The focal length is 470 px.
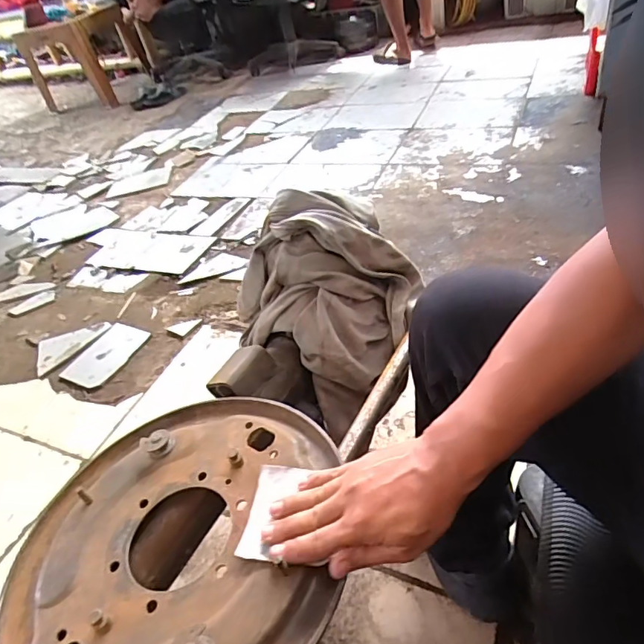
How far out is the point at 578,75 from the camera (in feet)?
4.974

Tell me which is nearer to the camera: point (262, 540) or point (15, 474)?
point (262, 540)

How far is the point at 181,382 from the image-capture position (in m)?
1.062

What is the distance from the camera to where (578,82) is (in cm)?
149.7

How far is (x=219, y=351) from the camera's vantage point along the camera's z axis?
1.106 m

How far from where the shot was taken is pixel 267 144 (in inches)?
74.12

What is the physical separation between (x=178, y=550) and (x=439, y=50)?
82.51 inches

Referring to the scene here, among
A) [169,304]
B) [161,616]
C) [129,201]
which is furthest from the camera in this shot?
[129,201]

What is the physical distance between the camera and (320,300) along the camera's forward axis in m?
0.586

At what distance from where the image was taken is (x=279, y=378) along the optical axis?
593 millimetres

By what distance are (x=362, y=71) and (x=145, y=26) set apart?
1.151 m

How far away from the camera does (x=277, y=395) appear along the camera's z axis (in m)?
0.596

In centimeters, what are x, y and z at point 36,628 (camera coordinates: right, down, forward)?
(-22.5, 24.3, 39.3)

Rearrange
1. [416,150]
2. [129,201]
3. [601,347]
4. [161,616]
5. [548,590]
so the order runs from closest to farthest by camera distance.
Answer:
1. [601,347]
2. [161,616]
3. [548,590]
4. [416,150]
5. [129,201]

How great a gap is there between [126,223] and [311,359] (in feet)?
4.172

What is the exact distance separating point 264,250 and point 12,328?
38.24 inches

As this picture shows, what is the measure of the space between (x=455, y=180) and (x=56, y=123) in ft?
6.906

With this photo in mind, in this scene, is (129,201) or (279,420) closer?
(279,420)

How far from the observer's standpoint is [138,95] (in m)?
2.492

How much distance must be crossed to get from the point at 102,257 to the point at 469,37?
164.3cm

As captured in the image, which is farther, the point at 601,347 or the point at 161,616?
the point at 161,616

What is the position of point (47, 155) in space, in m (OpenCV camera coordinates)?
(-1.214, -0.742, 2.229)

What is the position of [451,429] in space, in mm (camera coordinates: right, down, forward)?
(98, 81, 349)
